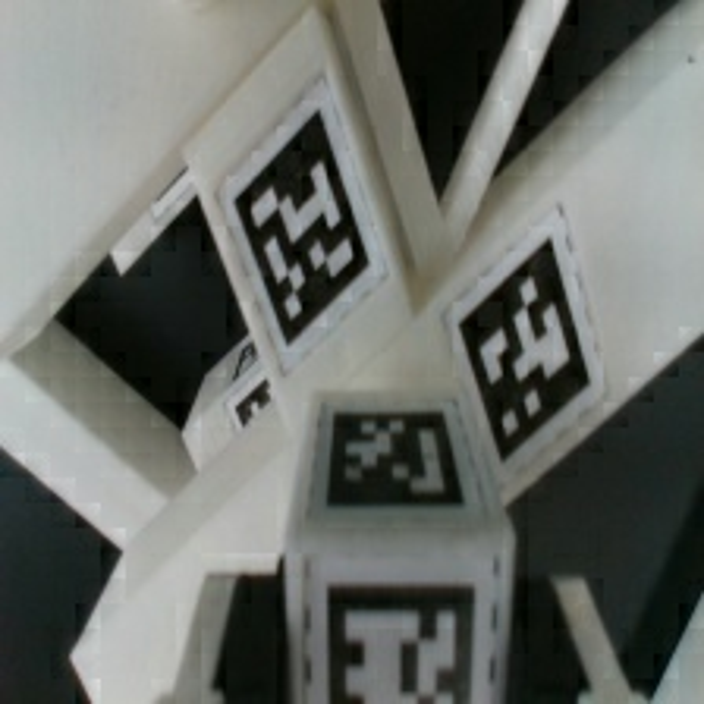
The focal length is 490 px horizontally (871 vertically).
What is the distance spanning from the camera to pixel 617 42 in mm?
180

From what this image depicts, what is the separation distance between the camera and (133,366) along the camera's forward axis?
0.204 meters

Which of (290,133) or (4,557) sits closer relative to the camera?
(290,133)

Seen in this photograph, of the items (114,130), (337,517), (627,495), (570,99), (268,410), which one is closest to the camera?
(337,517)

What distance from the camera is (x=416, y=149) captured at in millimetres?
107

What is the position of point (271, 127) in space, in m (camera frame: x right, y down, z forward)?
(-0.017, -0.024, 0.097)

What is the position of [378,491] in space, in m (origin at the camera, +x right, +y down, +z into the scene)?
(0.003, 0.012, 0.071)

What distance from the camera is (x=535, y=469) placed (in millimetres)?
108

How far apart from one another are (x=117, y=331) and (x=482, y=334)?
158 millimetres

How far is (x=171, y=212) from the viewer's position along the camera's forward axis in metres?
0.174

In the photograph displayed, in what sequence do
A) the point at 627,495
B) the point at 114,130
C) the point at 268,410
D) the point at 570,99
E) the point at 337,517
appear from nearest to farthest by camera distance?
the point at 337,517, the point at 114,130, the point at 268,410, the point at 570,99, the point at 627,495

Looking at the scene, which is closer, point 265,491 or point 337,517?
point 337,517

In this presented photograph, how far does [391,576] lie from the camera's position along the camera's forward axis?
2.58 inches

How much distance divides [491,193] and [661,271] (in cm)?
3.6

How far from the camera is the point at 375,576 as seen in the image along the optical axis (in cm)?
6.6

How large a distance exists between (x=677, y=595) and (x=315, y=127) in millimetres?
210

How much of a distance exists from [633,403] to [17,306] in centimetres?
21.0

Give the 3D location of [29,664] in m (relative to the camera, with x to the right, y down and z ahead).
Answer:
(-0.150, 0.082, 0.227)

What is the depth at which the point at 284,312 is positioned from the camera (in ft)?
0.339

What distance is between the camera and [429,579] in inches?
2.58

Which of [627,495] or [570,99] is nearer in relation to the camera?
[570,99]

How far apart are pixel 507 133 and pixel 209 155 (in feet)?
0.204
